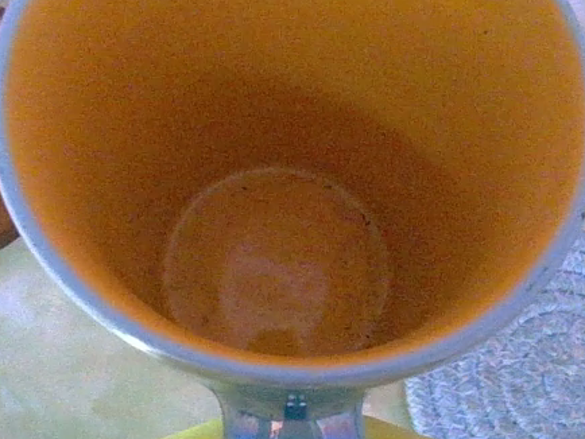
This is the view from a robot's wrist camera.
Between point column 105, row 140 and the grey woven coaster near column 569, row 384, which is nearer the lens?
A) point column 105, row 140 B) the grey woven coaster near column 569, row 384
A
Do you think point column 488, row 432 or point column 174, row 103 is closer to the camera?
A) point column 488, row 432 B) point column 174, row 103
B
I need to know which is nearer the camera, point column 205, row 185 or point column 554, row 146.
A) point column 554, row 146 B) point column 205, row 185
A
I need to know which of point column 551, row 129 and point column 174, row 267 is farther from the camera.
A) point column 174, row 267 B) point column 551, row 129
A
